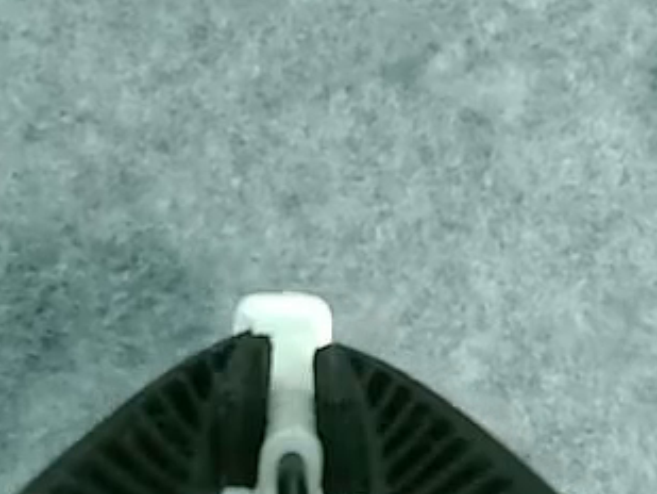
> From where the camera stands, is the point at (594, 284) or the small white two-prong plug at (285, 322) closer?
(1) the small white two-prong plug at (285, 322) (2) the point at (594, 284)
(1)
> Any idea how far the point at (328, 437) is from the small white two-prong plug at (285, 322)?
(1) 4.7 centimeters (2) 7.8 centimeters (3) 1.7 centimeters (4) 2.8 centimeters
(4)
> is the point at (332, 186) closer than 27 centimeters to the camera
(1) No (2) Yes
(2)
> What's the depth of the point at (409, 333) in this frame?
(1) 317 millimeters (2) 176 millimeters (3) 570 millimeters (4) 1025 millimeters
(2)
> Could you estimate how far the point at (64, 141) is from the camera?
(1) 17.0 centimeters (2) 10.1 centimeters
(1)
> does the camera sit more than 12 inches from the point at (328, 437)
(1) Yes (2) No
(2)
